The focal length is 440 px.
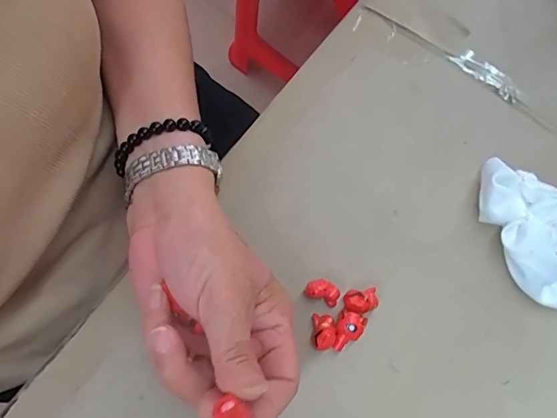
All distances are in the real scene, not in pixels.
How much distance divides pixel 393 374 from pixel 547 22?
0.268m

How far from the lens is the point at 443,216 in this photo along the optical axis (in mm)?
286

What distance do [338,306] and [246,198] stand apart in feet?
0.294

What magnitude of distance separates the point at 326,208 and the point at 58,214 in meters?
0.166

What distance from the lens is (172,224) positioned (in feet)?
0.779

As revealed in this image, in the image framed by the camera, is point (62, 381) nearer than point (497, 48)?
Yes

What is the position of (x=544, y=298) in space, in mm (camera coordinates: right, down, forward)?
(161, 54, 266)

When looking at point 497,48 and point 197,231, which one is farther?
point 497,48

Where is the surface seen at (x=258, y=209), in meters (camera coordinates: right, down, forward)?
(-0.013, 0.000, 0.285)

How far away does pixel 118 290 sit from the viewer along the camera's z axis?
288 mm

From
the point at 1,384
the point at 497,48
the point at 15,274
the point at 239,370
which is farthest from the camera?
the point at 1,384

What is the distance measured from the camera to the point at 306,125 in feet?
0.991

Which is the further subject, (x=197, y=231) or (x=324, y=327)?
(x=324, y=327)

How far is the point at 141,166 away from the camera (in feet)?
0.860

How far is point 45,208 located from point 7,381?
18.0cm

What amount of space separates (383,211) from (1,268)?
0.228 m

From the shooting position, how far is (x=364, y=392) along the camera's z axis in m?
0.266

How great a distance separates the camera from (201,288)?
220 mm

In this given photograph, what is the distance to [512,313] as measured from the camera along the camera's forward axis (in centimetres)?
26.8

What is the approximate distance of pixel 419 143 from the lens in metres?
0.298

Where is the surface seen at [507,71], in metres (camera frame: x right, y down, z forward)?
(0.158, -0.095, 0.304)

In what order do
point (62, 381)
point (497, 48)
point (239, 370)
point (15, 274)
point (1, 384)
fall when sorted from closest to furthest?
point (239, 370), point (15, 274), point (62, 381), point (497, 48), point (1, 384)

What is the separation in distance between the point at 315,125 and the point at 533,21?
0.177 meters
